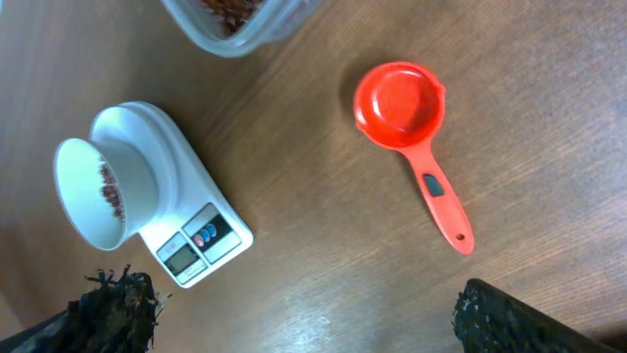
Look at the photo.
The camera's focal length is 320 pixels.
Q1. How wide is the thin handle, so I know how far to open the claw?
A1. 0.021 m

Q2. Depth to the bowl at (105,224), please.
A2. 0.368 m

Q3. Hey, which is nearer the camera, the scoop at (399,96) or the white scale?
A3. the scoop

